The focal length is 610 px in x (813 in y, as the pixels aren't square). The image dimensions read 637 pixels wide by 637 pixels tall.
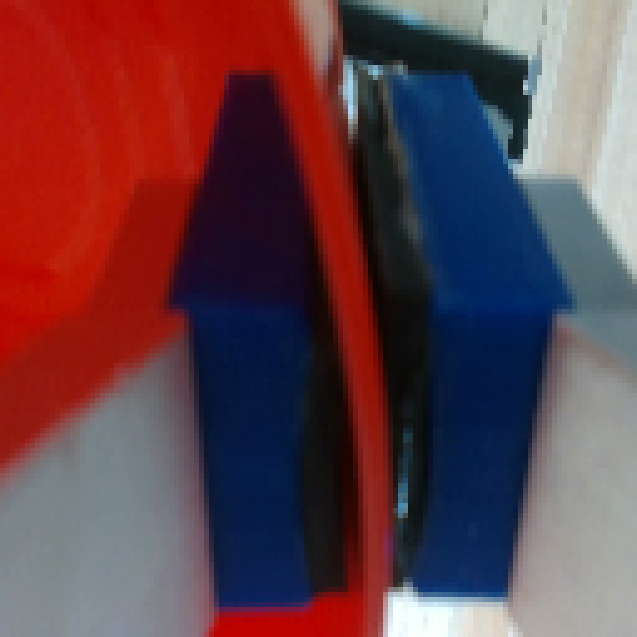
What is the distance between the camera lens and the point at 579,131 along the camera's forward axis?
0.310 m

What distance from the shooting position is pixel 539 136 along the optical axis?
30.7 cm

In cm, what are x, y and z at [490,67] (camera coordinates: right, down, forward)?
(7.7, -8.5, 28.0)

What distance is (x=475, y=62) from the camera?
280 millimetres

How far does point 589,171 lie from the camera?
12.43 inches

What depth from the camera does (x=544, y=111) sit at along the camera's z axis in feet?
1.000

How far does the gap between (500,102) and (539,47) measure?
0.040 m

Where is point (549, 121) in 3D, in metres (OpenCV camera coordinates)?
(0.114, -0.072, 0.306)

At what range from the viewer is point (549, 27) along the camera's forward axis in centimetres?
29.7

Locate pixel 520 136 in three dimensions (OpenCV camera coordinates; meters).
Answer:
(0.087, -0.059, 0.270)

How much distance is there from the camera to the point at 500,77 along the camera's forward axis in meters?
0.279

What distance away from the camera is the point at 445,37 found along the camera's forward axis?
282 mm

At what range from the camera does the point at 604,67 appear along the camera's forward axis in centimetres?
30.6
